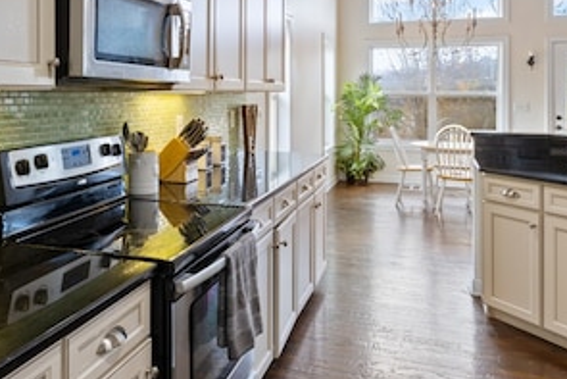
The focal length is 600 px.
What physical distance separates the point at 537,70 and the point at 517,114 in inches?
23.7

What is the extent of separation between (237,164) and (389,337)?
1.23 metres

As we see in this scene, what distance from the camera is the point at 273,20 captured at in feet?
12.1

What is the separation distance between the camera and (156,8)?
185cm

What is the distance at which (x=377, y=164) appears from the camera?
8.52m

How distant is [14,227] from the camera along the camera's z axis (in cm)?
170

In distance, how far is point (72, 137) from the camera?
2107 mm

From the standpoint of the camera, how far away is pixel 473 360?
10.5 ft

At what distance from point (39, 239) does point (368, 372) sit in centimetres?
183

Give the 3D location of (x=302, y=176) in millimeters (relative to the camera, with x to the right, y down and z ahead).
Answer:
(88, -81, 3172)

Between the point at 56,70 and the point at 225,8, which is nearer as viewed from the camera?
the point at 56,70

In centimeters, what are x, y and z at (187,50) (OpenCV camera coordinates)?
(-35, -50, 209)

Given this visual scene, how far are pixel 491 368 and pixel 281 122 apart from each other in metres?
3.35

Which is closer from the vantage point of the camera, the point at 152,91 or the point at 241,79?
the point at 152,91

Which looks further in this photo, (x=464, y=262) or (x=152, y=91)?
(x=464, y=262)

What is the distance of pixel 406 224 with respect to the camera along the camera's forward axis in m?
6.09

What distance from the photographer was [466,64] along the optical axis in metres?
8.20

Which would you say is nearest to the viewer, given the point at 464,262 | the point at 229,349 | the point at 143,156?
the point at 229,349

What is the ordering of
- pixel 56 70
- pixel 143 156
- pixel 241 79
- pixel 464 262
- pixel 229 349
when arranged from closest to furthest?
1. pixel 56 70
2. pixel 229 349
3. pixel 143 156
4. pixel 241 79
5. pixel 464 262

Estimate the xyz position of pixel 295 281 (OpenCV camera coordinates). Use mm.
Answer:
(42, 456, 3180)

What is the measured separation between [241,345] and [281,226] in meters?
0.89

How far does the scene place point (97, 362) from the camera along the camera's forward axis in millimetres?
1275

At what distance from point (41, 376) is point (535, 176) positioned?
285cm
